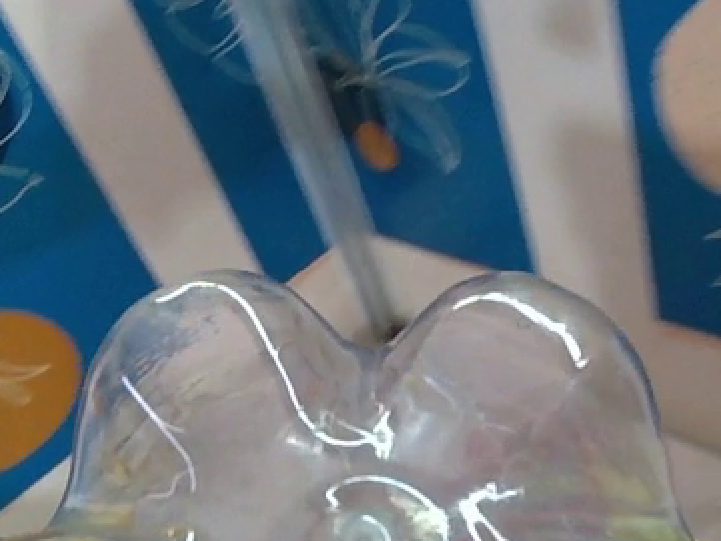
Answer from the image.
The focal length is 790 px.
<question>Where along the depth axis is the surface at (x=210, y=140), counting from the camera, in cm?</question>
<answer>82.6</answer>
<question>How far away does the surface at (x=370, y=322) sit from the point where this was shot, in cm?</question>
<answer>103.6</answer>
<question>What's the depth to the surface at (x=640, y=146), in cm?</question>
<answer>59.5</answer>
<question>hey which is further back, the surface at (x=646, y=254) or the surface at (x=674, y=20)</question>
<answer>surface at (x=646, y=254)</answer>
